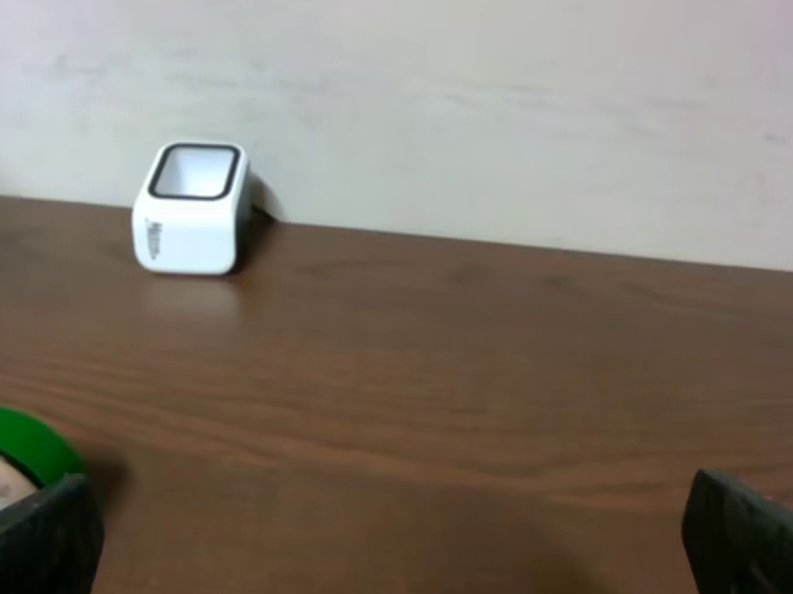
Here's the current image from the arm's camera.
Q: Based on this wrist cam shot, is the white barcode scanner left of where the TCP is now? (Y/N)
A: Y
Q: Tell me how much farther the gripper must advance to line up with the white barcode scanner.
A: 405 millimeters
